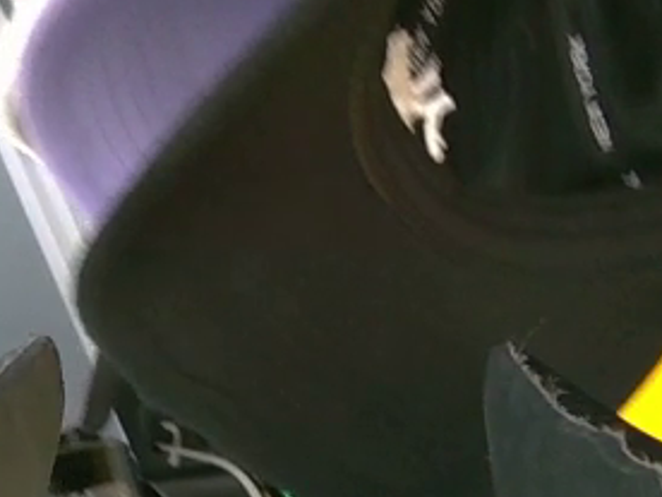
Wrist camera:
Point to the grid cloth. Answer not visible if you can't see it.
not visible

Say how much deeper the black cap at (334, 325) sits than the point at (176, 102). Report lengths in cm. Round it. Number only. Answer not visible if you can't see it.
3

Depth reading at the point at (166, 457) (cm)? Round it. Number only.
39

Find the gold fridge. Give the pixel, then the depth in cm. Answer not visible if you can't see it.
not visible

